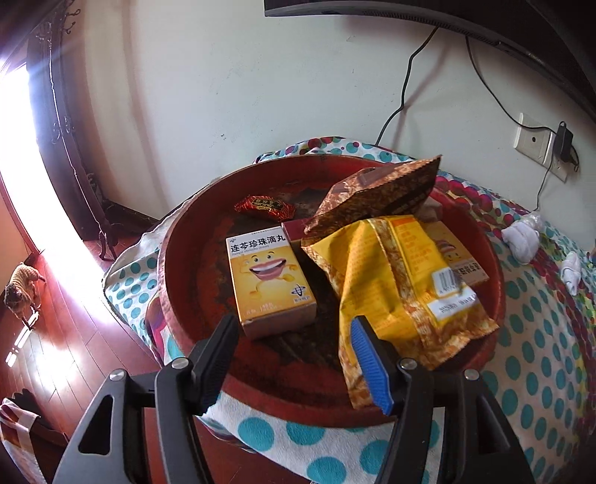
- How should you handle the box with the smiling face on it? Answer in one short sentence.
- Grip it gently by its sides so the cardboard isn't crushed.
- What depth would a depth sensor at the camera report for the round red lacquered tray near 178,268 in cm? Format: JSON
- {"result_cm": 18.2}
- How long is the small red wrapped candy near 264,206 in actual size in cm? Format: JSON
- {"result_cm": 6.6}
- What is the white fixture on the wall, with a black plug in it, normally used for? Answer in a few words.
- Supplying electrical power
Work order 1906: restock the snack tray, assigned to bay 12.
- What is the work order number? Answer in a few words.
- Work order 1906
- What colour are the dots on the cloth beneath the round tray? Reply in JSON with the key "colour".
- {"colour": "teal"}
